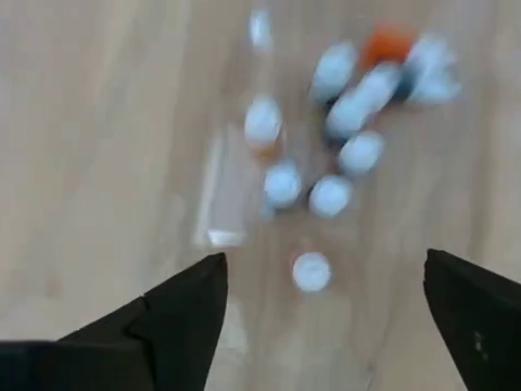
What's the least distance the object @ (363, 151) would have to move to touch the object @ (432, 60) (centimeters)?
2.6 cm
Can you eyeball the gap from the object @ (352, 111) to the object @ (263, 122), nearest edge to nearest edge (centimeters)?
2.3 cm
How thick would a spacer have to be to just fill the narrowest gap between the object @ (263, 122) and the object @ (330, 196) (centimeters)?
2.8 cm
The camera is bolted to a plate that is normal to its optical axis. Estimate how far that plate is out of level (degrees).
4°
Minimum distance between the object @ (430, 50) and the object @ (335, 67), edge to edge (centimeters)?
2.9 cm
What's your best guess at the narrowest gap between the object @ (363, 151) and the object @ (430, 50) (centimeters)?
3.9 cm
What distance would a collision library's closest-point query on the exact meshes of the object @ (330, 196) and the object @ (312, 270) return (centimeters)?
1.7 cm
